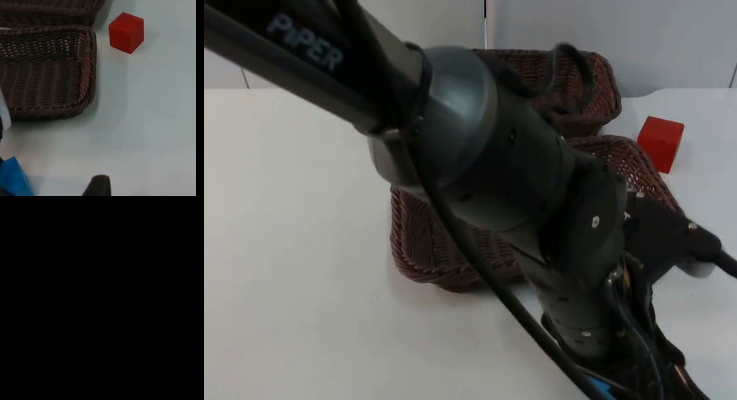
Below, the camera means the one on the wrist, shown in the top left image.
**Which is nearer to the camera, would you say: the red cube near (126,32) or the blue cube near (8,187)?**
the blue cube

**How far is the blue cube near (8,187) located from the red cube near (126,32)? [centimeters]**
33 centimeters

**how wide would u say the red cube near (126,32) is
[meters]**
0.07 meters

